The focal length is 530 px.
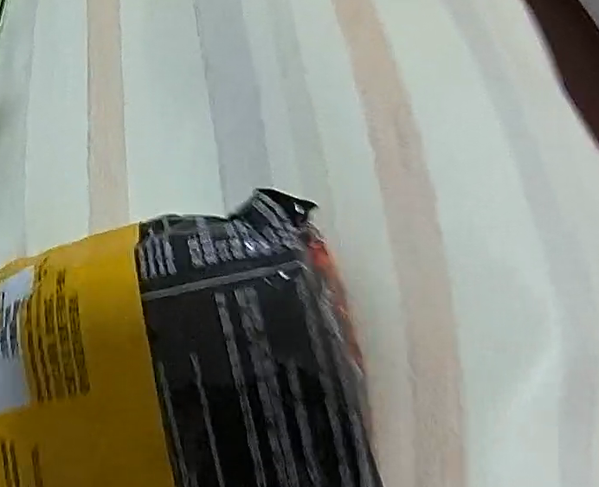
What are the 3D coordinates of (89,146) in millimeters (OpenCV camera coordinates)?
(-68, -35, 168)

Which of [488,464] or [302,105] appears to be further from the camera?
[302,105]

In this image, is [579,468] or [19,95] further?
[19,95]

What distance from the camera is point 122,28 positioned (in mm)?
185

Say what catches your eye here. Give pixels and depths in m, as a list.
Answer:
- striped cream cloth [313, 60]: 0.180 m

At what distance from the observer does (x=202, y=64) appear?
0.179 metres

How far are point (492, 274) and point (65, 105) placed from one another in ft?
0.501

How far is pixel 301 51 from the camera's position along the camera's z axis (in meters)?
0.181

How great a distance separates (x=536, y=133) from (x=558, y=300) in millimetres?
59

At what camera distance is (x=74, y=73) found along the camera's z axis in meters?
0.179

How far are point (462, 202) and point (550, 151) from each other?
43mm

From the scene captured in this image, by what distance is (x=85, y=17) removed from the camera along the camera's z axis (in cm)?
18.8

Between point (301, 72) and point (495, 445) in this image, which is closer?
point (495, 445)

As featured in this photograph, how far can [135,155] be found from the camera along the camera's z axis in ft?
0.548

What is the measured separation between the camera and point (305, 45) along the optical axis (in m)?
0.182

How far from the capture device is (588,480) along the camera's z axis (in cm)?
14.0

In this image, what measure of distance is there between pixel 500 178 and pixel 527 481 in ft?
0.308

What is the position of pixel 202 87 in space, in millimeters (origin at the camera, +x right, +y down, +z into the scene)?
(-30, -54, 176)
